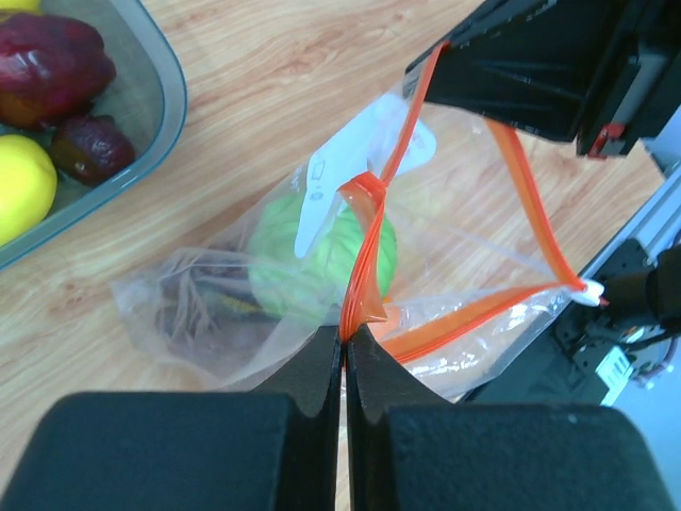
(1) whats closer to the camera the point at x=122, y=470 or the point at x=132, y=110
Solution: point at x=122, y=470
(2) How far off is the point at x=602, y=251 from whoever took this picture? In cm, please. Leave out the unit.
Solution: 51.8
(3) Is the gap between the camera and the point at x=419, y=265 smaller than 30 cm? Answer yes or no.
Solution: No
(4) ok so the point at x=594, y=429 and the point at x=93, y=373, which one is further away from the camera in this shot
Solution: point at x=93, y=373
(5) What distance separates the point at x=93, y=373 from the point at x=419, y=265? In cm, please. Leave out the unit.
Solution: 29.4
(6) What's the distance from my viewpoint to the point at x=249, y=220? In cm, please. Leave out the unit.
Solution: 35.5
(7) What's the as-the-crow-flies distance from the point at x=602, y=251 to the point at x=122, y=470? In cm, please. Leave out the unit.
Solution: 59.4
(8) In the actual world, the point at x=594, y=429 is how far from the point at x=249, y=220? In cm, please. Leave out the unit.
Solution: 34.2
